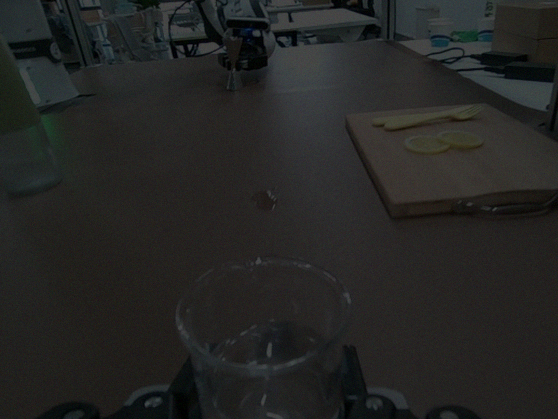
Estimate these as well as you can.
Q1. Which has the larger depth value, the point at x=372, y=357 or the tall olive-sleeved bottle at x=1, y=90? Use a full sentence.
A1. Between the point at x=372, y=357 and the tall olive-sleeved bottle at x=1, y=90, the more distant from the lens is the tall olive-sleeved bottle at x=1, y=90.

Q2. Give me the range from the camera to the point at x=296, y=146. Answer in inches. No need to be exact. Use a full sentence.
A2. The z-distance from the camera to the point at x=296, y=146 is 25 in.

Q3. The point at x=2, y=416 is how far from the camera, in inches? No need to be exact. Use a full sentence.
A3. Along the camera's viewing axis, the point at x=2, y=416 is 10 in out.

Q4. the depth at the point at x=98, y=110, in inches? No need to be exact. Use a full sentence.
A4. The distance between the lens and the point at x=98, y=110 is 38 in.

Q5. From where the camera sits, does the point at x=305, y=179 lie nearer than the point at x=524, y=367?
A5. Nope

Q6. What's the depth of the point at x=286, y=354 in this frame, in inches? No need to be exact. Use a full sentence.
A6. The estimated depth of the point at x=286, y=354 from the camera is 6 in.

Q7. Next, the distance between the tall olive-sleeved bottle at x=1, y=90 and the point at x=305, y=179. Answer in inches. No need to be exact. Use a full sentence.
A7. The point at x=305, y=179 lies at a distance from the tall olive-sleeved bottle at x=1, y=90 of about 15 in.

